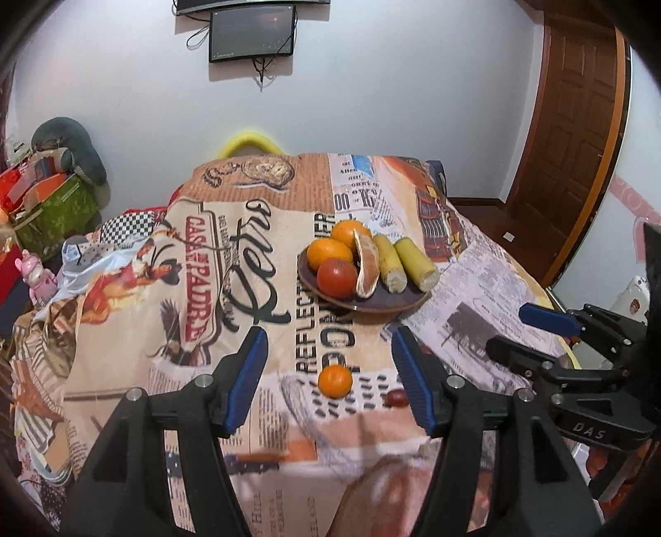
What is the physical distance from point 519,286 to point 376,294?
29.4 centimetres

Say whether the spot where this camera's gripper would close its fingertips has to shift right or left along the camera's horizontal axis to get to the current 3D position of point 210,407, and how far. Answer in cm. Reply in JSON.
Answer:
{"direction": "left", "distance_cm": 3.7}

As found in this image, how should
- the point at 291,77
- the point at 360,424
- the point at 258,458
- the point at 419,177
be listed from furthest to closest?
1. the point at 291,77
2. the point at 419,177
3. the point at 360,424
4. the point at 258,458

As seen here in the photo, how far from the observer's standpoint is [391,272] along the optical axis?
33.4cm

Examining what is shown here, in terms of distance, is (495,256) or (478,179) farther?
(478,179)

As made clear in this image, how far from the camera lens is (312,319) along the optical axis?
0.30 metres

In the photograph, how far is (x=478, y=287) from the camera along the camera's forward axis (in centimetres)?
36.5

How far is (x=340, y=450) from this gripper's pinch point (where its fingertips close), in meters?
0.14

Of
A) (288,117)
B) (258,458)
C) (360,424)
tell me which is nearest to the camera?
(258,458)

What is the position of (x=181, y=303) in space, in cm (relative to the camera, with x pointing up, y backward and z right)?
(-4.8, -28.5, -19.2)

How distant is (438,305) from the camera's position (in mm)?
341

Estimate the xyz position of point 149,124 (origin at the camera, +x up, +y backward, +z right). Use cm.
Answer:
(72.7, -89.7, -92.7)

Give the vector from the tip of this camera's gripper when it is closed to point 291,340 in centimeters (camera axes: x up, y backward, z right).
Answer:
(-5.1, -15.3, -4.5)

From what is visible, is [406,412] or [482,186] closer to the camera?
[406,412]

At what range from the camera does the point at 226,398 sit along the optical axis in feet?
0.23

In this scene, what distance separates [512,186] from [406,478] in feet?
7.84

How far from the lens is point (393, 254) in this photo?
36.1 cm

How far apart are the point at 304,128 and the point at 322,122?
4.07 inches

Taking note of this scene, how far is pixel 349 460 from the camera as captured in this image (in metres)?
0.18

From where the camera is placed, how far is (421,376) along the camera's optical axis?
0.252ft

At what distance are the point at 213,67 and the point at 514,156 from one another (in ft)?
7.53

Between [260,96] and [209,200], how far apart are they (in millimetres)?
911

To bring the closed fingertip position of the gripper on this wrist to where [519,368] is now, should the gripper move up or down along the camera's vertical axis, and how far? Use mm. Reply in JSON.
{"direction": "down", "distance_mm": 24}

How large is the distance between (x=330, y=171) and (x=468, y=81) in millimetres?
1435

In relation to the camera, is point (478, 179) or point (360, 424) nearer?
point (360, 424)

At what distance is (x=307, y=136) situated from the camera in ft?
4.06

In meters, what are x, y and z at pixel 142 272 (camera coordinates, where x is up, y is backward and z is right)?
(-0.008, -0.279, -0.259)
